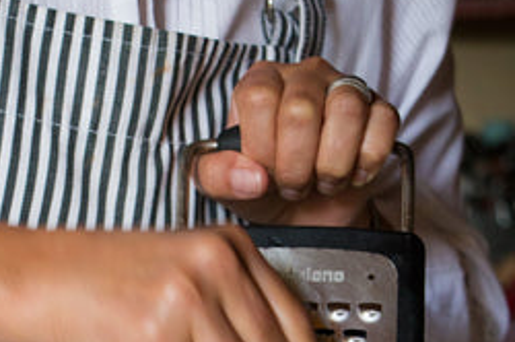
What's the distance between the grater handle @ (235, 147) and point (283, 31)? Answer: 126 millimetres
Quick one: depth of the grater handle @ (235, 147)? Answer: 853 millimetres
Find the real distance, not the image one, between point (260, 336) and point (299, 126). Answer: 129 millimetres
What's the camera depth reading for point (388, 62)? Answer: 1071 millimetres
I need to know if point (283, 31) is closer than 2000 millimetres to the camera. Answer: yes
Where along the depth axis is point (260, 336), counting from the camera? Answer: 731 millimetres
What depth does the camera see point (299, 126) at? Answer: 819 millimetres
